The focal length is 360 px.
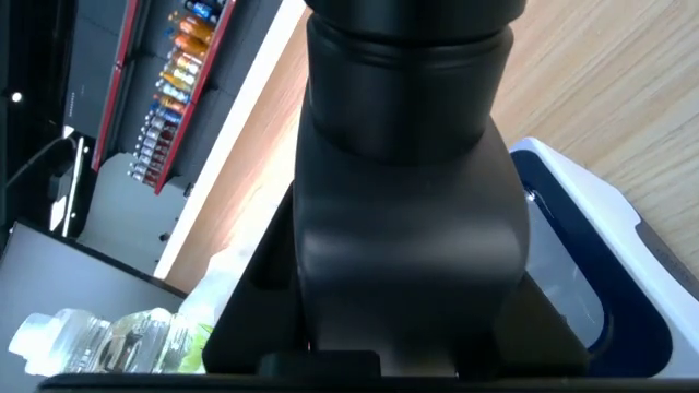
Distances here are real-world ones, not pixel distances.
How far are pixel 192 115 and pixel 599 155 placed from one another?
205.8 cm

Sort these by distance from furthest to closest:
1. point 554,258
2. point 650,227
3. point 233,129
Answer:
1. point 233,129
2. point 650,227
3. point 554,258

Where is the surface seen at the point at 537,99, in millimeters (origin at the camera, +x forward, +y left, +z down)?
(252, -134, -68)

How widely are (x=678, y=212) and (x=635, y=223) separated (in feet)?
0.107

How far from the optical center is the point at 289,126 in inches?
20.16

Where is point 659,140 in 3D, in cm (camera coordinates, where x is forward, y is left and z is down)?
(17.3, -15.0, -2.7)

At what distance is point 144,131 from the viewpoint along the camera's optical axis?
1.966 metres

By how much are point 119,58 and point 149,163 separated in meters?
0.594

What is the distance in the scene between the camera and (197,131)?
213.6 centimetres

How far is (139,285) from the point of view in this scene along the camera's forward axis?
573mm

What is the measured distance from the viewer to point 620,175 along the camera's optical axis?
0.598 feet

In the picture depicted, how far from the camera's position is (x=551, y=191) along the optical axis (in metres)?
0.132

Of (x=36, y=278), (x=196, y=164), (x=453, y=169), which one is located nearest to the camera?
(x=453, y=169)

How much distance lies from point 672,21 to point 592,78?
0.042 meters

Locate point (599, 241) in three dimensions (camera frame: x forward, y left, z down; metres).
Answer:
(0.111, -0.078, 0.014)

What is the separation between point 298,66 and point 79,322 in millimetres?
349

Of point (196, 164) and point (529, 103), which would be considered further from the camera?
point (196, 164)

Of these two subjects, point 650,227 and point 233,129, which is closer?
point 650,227

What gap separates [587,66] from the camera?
8.91 inches

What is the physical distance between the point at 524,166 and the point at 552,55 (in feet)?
0.522

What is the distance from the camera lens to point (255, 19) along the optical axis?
188.9 cm

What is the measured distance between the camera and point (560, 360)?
0.065 metres

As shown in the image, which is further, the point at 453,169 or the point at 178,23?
the point at 178,23
